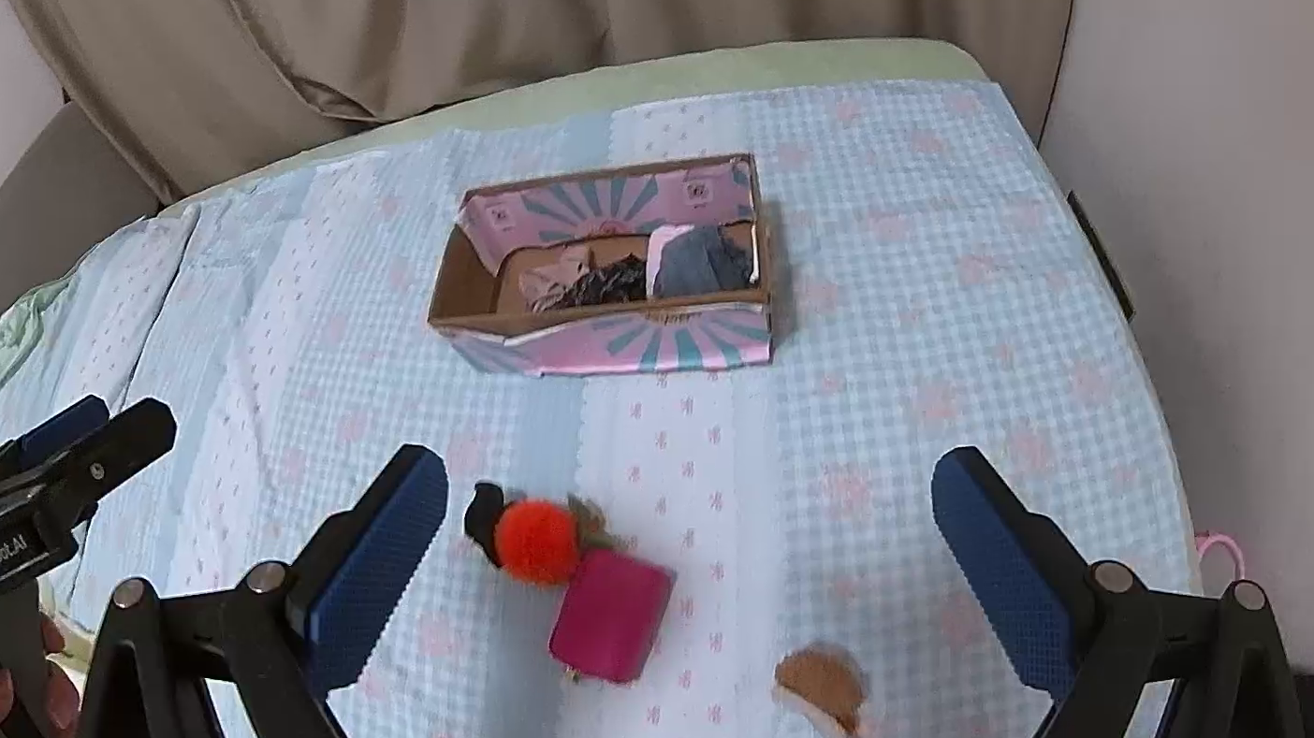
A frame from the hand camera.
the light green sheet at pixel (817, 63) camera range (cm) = 80.1
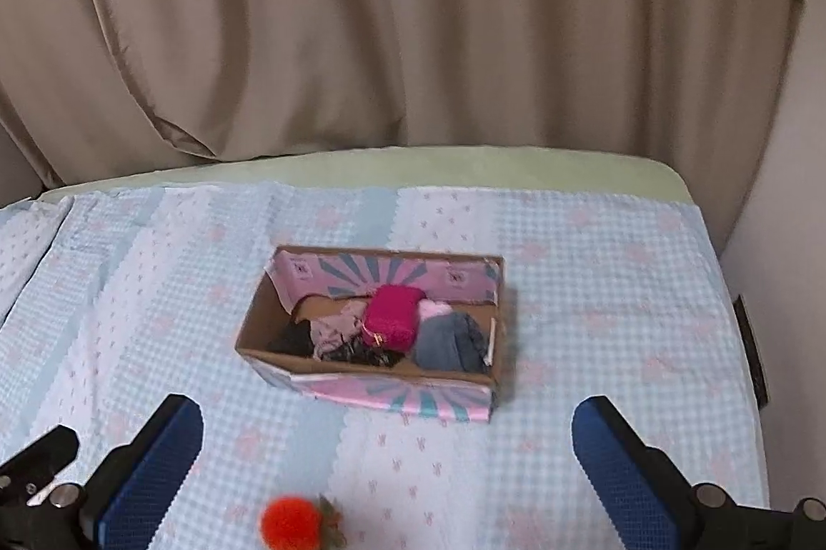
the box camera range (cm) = 64.8
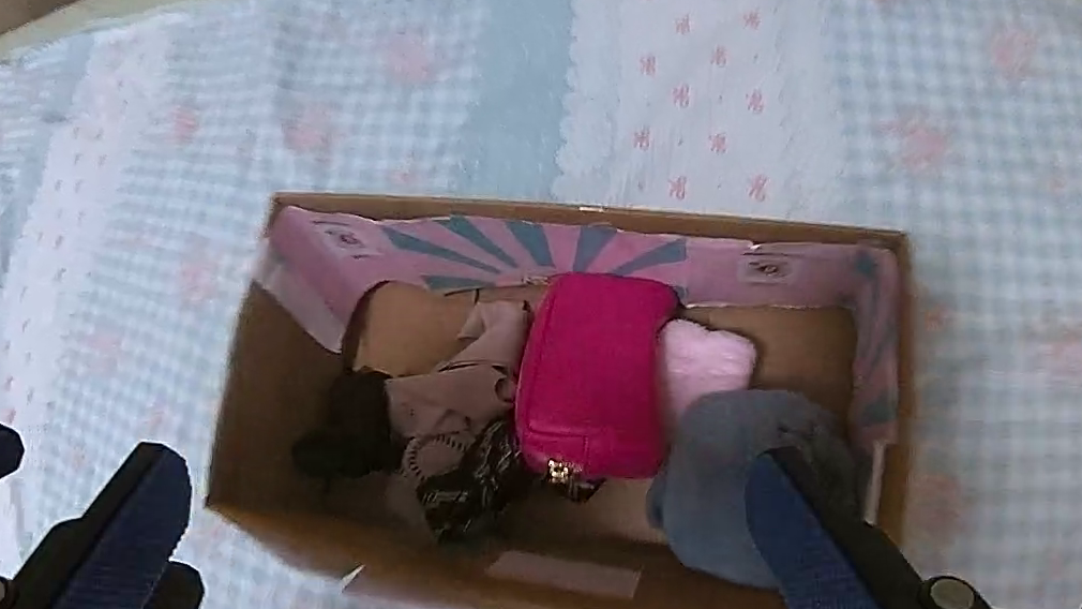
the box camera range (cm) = 27.9
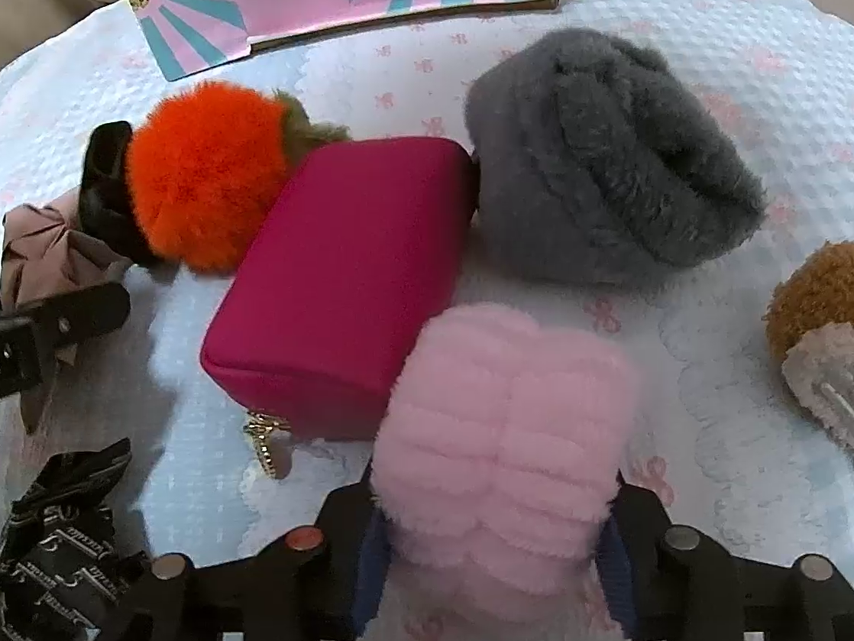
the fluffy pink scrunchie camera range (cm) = 9.1
